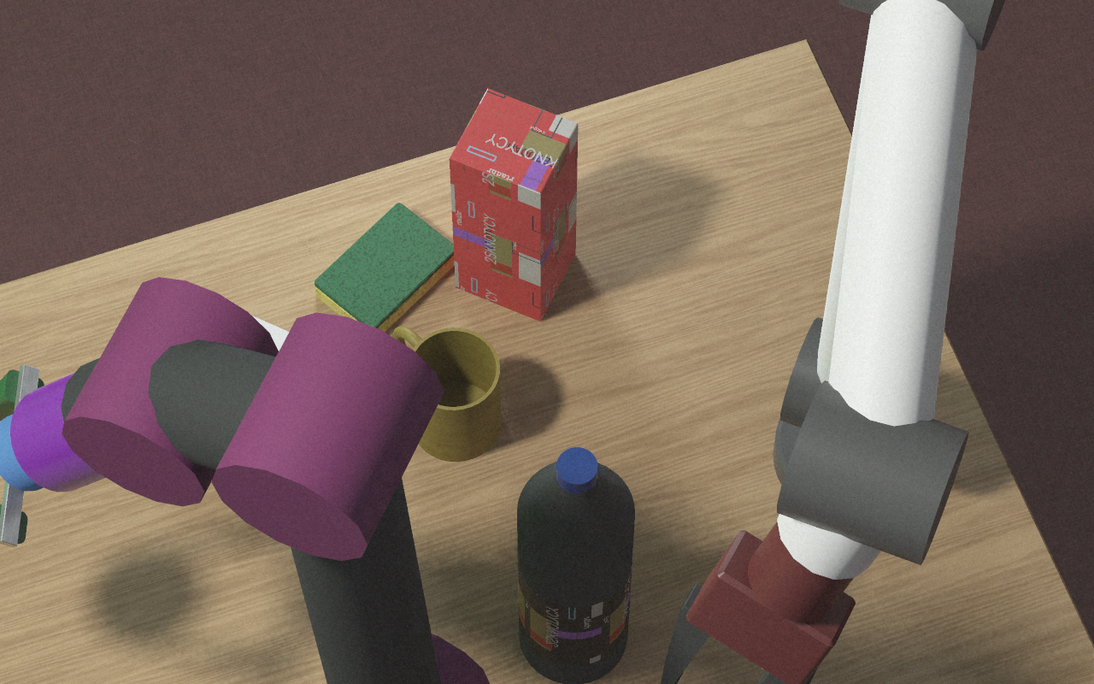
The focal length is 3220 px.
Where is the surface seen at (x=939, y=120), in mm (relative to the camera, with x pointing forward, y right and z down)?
(1989, 243, -137)

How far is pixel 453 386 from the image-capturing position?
2700 millimetres

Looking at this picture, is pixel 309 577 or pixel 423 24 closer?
pixel 309 577

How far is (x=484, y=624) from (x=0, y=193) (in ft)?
4.281

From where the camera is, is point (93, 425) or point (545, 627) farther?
point (545, 627)

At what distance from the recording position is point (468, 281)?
8.952 ft

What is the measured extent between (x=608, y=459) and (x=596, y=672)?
0.197 m

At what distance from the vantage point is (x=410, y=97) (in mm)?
3765

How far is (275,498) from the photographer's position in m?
1.935

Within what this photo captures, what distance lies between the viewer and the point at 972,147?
3.734 metres

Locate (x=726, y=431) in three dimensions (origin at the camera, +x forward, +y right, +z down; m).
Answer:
(2.685, 0.150, 0.075)

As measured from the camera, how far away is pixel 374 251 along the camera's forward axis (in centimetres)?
273.7

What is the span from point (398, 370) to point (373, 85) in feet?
6.100

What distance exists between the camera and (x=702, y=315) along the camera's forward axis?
8.980 feet

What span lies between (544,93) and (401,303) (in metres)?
1.089

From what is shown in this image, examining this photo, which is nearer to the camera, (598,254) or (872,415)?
(872,415)

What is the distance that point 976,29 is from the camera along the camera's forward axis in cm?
199.9
